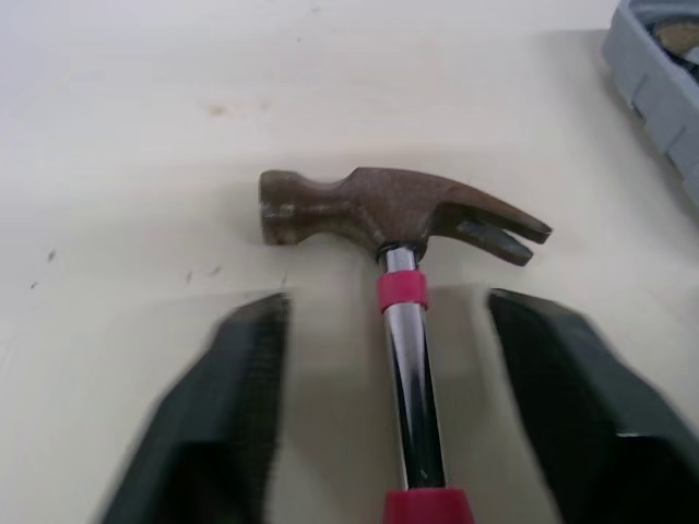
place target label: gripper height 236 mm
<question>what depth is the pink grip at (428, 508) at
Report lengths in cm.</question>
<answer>The depth is 7.4 cm.</answer>
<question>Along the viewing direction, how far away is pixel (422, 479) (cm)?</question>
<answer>8.0 cm.</answer>
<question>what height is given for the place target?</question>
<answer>The height given is 236 mm.</answer>
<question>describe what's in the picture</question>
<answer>A claw hammer with a dark head, shiny shaft and pinkish-red grip lies on a scuffed whitish surface between two black gripper fingers, with part of a grey container at the top right.</answer>
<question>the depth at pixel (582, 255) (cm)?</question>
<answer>It's roughly 11.3 cm from the lens.</answer>
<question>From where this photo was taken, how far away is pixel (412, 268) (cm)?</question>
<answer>Close to 10.2 cm.</answer>
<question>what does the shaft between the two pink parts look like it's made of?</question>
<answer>It looks like shiny, chrome-like metal.</answer>
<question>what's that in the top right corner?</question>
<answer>part of a grey container</answer>
